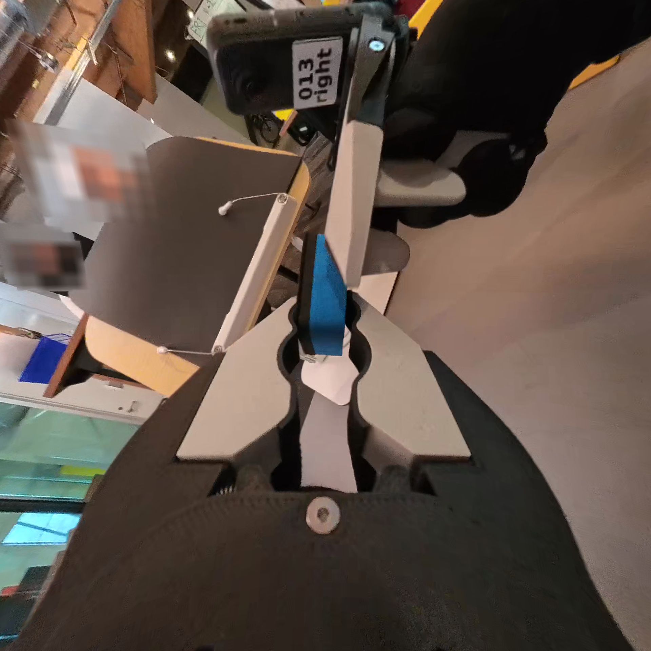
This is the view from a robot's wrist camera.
estimated depth of the spot at (201, 298) ... 13.3 inches
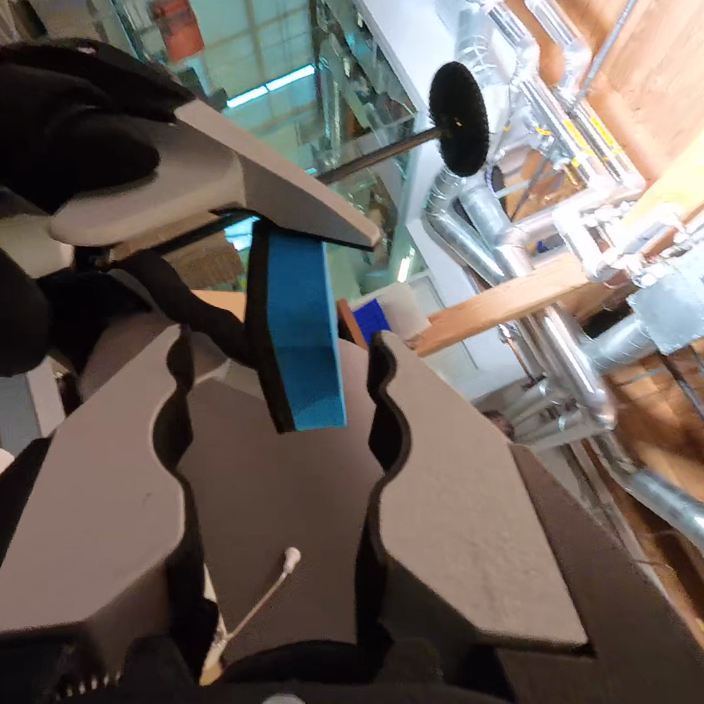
estimated depth of the spot at (120, 466) ... 3.1 inches
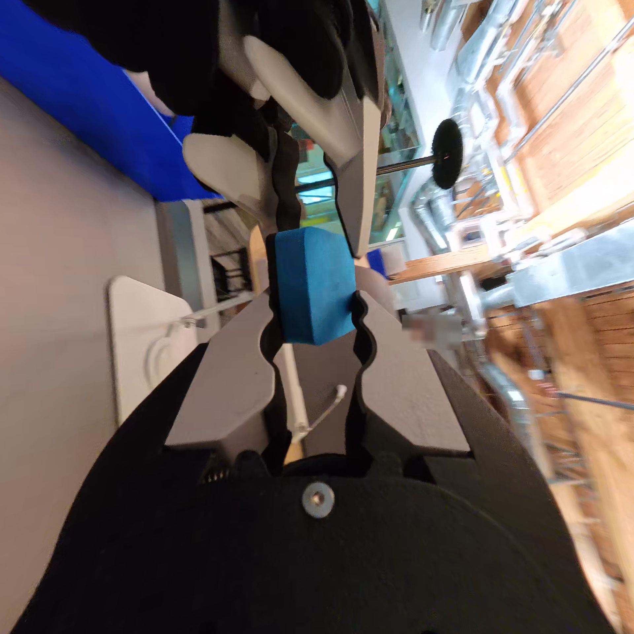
estimated depth of the spot at (149, 253) ... 14.9 inches
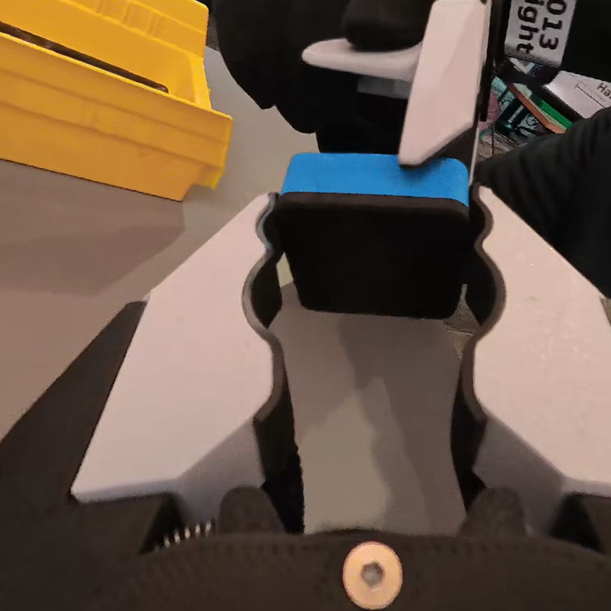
estimated depth of the spot at (454, 373) ... 18.5 inches
